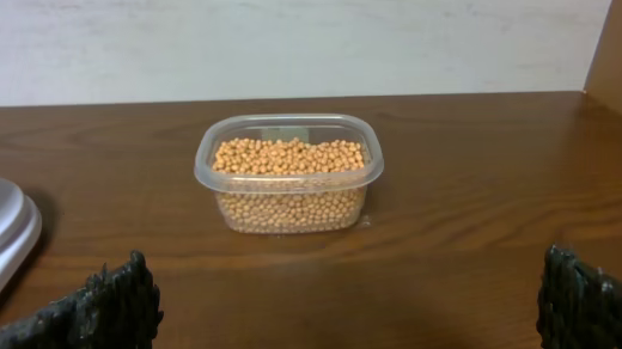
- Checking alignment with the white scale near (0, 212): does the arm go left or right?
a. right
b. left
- b
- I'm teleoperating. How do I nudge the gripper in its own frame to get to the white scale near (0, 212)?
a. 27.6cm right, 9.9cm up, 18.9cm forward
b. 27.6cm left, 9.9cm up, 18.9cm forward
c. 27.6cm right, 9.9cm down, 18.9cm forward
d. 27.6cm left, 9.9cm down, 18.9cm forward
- d
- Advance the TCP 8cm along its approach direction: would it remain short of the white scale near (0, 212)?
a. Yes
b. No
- a
